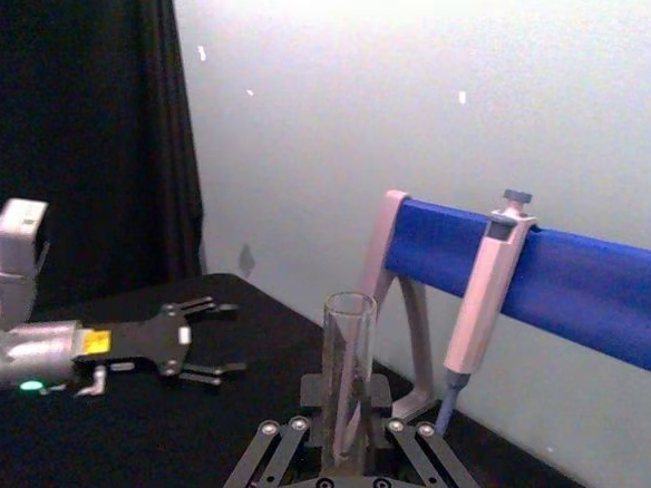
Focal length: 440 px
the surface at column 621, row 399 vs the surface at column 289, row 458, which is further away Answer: The surface at column 621, row 399.
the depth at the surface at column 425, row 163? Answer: 513 mm.
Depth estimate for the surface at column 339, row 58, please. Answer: 588 mm.
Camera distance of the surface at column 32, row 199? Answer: 843 mm.
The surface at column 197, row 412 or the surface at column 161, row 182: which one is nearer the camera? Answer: The surface at column 197, row 412.
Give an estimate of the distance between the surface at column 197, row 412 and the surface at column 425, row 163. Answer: 398 mm.
